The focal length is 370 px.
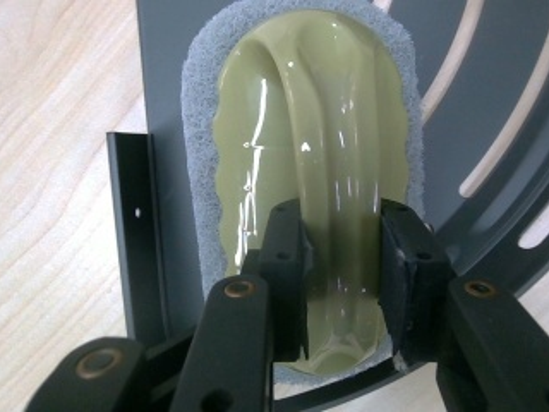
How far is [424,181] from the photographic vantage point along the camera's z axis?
17.2 centimetres

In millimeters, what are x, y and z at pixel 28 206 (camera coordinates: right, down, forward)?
(-114, 0, 182)

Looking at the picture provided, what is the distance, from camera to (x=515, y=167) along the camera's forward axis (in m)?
0.168

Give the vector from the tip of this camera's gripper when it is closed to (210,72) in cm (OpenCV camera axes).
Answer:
(-3.9, -5.0, 0.7)

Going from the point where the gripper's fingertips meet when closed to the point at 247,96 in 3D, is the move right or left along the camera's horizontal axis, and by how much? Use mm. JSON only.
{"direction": "left", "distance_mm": 25}

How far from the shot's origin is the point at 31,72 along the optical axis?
171 millimetres

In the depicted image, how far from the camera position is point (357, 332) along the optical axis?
97mm

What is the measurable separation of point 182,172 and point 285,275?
0.113 metres

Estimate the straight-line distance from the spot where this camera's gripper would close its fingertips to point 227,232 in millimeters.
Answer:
34

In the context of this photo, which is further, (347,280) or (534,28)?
(534,28)

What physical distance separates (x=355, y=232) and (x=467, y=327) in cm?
3.7

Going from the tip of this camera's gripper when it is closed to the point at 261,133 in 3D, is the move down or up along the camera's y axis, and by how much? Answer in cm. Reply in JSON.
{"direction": "up", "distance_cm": 2.7}

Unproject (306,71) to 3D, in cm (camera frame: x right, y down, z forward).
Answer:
(0.8, -3.2, 8.8)

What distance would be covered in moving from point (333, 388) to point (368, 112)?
121 millimetres

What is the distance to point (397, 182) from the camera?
4.49 inches

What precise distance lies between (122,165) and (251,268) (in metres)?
0.084

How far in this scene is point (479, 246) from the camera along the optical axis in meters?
0.174

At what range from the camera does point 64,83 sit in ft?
0.561

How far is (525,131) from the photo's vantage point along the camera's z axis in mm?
166

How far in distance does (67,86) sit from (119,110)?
2.4cm

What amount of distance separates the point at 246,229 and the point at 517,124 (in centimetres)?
14.0

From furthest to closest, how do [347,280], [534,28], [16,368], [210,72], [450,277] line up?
[16,368] > [534,28] > [210,72] > [347,280] > [450,277]

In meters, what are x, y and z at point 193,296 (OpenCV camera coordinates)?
(-0.039, 0.044, 0.184)

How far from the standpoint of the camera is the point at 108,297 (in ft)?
0.618

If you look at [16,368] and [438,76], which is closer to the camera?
[438,76]

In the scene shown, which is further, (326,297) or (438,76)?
(438,76)

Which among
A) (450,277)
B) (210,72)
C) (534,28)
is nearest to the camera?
(450,277)
